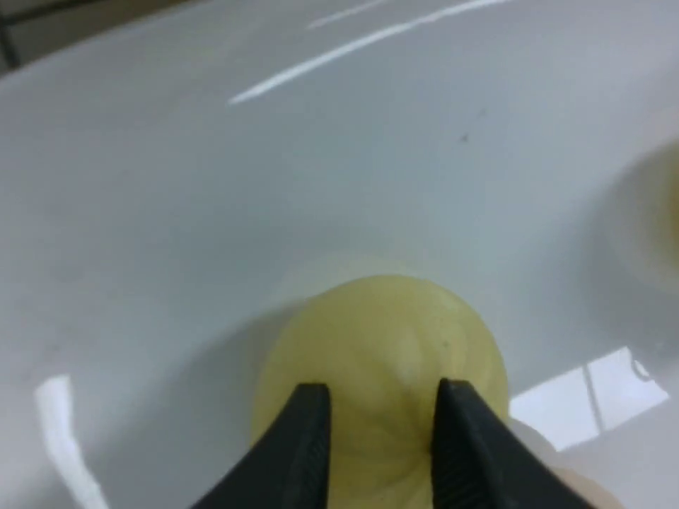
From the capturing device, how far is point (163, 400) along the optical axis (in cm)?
14.9

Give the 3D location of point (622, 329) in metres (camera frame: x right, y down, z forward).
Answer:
(0.081, 0.021, 0.181)

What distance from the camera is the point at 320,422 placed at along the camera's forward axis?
0.100 meters

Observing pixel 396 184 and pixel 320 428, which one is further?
pixel 396 184

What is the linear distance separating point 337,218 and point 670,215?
0.316 feet

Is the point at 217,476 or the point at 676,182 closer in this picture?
the point at 217,476

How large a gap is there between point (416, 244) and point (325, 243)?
2.4 cm

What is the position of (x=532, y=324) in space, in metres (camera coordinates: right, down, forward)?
(0.052, 0.019, 0.172)

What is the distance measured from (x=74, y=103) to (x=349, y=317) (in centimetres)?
7.3

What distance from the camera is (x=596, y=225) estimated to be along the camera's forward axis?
0.173 m

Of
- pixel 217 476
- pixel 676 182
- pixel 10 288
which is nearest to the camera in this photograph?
pixel 10 288

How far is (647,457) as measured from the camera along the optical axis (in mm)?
190

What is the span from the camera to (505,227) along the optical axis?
16.6cm

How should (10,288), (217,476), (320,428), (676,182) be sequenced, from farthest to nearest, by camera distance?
1. (676,182)
2. (217,476)
3. (10,288)
4. (320,428)

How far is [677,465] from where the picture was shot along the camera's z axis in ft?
0.634

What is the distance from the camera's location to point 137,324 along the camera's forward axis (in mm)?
145

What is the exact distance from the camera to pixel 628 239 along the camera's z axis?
0.177 m

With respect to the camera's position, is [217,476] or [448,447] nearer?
[448,447]

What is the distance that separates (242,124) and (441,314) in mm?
62

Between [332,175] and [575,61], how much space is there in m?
0.071

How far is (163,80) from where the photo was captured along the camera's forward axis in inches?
5.44

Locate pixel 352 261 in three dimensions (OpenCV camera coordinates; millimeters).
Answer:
(3, 2, 156)

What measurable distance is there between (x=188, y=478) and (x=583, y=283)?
0.115m
